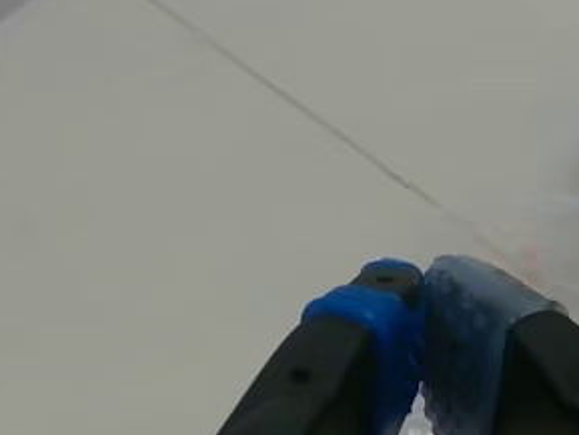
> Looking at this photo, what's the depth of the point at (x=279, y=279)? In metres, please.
0.328
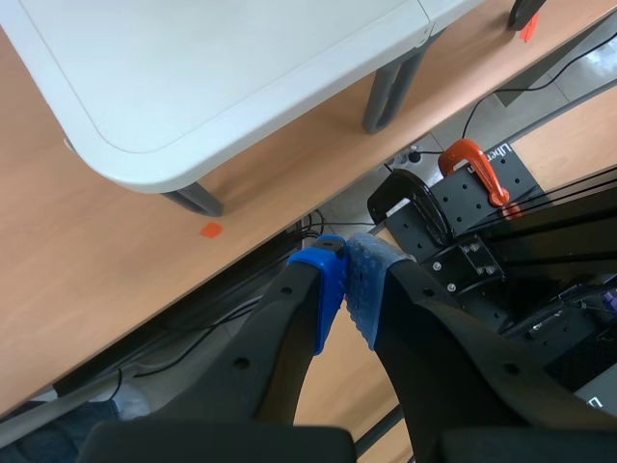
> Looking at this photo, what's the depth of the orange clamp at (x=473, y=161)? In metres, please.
0.464
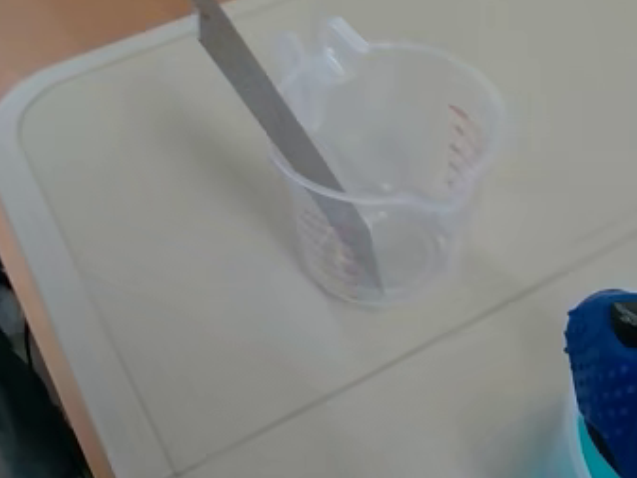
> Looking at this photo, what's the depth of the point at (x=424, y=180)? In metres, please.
0.355
